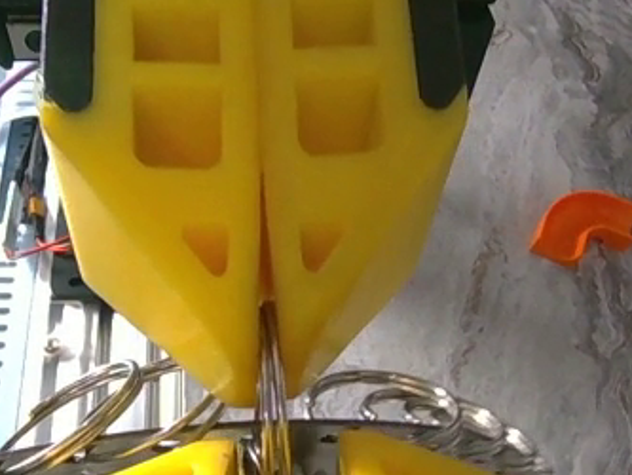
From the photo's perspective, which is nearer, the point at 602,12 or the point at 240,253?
the point at 240,253

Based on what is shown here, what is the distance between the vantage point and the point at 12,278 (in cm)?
45.4

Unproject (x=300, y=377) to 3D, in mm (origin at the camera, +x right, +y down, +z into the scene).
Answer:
(-2, 16, 85)

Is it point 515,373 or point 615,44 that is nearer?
point 515,373

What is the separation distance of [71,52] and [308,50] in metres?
0.03

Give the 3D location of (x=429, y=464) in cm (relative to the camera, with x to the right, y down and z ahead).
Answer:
(1.2, 2.5, 8.4)

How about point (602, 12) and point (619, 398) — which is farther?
point (602, 12)

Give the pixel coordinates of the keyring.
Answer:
(422, 405)

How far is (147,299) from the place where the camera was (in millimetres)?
89

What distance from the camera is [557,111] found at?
60.1cm

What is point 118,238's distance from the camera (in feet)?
0.27

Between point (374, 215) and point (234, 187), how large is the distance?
1.6cm

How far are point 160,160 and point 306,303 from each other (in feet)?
0.09

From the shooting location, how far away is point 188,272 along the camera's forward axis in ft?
0.27

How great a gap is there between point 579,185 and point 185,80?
52.4 centimetres

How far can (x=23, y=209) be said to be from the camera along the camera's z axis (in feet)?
1.56

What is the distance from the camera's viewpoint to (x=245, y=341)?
0.08 meters

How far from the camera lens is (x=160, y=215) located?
0.08 meters
